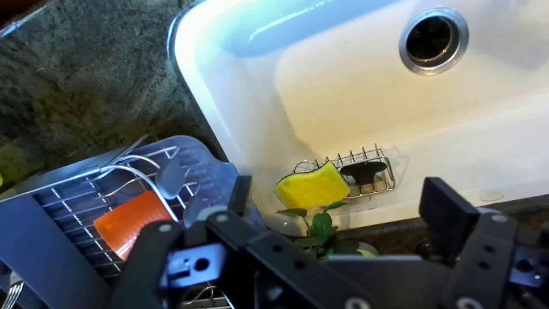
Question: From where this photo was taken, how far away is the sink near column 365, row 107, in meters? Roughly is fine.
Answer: 0.49 meters.

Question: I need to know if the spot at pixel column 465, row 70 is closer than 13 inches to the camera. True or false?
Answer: False.

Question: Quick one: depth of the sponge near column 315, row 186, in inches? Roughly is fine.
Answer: 20 inches.

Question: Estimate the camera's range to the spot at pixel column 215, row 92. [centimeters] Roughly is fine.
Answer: 39 centimeters.

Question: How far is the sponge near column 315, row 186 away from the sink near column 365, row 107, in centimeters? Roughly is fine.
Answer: 15 centimeters.

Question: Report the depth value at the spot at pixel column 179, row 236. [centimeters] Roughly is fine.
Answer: 11 centimeters.

